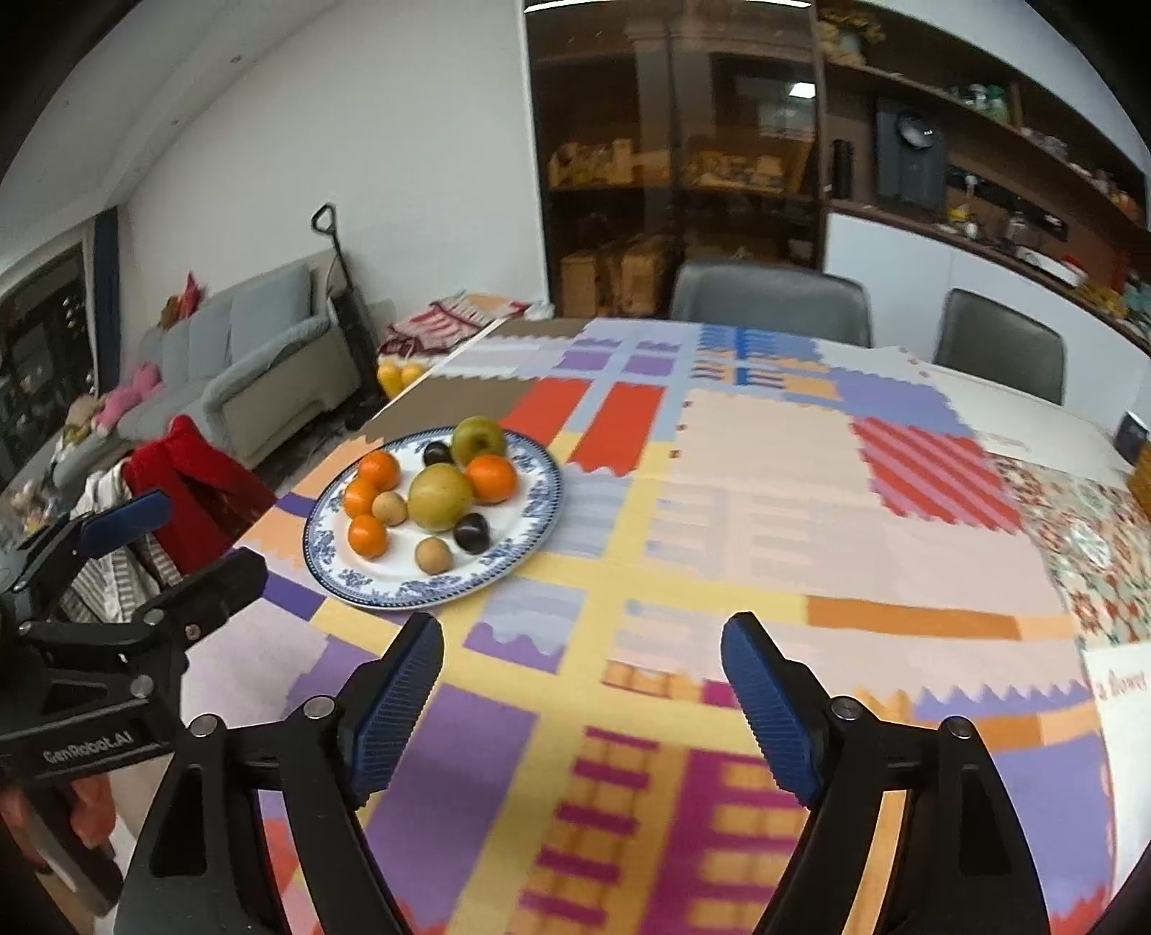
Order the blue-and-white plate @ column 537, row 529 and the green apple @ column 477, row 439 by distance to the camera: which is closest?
the blue-and-white plate

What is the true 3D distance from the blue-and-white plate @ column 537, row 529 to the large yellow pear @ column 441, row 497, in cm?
7.0 cm

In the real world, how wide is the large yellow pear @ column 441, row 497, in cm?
4.9 cm

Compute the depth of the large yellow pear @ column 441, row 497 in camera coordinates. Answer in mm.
297 mm

